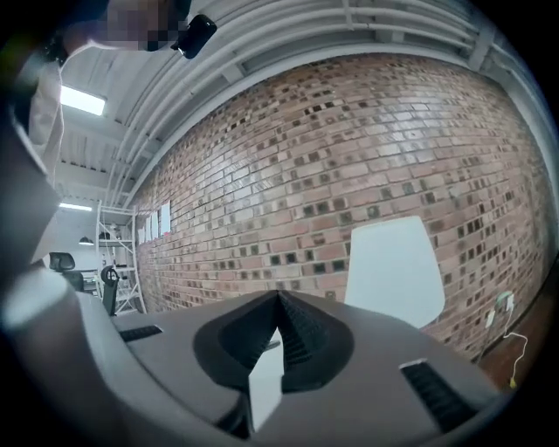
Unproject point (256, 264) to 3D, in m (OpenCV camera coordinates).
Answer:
(-0.108, 0.198, 0.590)

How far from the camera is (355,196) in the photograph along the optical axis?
45.9 centimetres

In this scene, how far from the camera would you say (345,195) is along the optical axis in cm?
47.5

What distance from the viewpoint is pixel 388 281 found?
154 millimetres

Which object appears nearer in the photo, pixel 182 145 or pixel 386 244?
pixel 386 244

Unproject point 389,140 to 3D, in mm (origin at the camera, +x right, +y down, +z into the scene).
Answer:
(467, -348, 412)

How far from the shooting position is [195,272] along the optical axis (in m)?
0.745

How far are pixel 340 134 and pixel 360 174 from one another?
0.684ft

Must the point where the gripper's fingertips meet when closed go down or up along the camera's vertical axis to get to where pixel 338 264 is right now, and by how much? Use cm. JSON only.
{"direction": "down", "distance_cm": 10.8}

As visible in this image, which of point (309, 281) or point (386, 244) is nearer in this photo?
point (386, 244)

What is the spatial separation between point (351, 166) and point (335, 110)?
0.329 meters

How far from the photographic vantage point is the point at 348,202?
46.9 centimetres

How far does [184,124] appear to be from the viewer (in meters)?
1.035

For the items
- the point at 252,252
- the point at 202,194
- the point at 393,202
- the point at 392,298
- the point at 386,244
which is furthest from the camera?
the point at 202,194

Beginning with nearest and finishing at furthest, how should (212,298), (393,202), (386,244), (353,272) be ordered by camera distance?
(386,244), (353,272), (393,202), (212,298)

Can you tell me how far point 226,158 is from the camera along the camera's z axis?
2.359 ft

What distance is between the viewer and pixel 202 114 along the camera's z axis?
3.015 ft

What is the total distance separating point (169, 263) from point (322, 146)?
4.462 ft

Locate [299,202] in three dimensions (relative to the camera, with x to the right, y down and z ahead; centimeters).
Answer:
(8.1, -8.4, 54.0)

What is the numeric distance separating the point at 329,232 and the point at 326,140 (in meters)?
0.410

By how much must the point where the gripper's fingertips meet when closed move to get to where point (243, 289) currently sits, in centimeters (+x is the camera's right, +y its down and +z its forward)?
(-17.5, 28.3, 49.9)

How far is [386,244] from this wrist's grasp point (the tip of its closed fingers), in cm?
18.7

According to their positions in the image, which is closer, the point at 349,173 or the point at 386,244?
the point at 386,244

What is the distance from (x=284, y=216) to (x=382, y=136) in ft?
1.853

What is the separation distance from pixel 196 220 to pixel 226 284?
0.448 meters

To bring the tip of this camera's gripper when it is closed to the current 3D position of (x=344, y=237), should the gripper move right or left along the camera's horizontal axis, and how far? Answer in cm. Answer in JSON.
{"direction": "right", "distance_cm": 25.0}

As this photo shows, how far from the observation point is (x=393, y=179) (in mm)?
405
